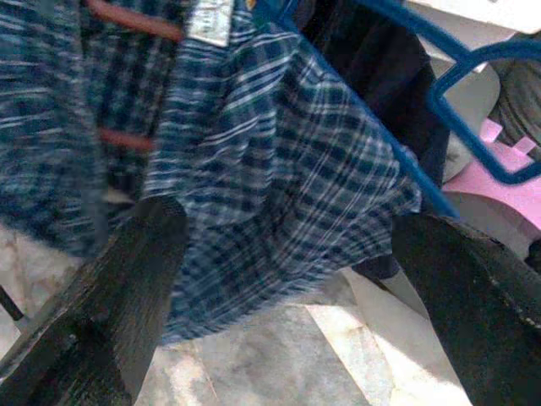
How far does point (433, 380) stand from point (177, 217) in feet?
3.39

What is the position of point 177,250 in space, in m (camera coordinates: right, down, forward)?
(-0.027, 0.014, 0.095)

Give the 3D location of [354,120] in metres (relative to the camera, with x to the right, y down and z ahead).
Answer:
(0.043, -0.044, 0.184)

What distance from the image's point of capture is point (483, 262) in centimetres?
7.0

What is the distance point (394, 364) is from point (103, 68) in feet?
3.17

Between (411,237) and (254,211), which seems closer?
(411,237)

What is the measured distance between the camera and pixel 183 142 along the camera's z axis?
16.2 centimetres

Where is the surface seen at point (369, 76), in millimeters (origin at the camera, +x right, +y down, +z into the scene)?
(114, -149, 407)

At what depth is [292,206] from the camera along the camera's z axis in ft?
0.70

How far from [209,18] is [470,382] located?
179mm

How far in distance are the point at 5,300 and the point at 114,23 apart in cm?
71.1

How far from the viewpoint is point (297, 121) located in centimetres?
19.3

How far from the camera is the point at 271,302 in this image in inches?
9.72

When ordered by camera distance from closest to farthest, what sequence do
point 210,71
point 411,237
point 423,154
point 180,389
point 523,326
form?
point 523,326 < point 411,237 < point 210,71 < point 423,154 < point 180,389

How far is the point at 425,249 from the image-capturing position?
0.09 meters

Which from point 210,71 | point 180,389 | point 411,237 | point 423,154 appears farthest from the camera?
point 180,389

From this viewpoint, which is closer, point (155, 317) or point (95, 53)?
point (155, 317)

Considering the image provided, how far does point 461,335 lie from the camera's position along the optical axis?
0.07 m

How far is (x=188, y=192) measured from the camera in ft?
0.56

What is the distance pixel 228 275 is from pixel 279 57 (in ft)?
0.50

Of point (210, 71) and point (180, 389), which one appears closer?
point (210, 71)

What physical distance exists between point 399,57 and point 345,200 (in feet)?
0.87

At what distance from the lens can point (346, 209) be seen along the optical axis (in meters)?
0.20
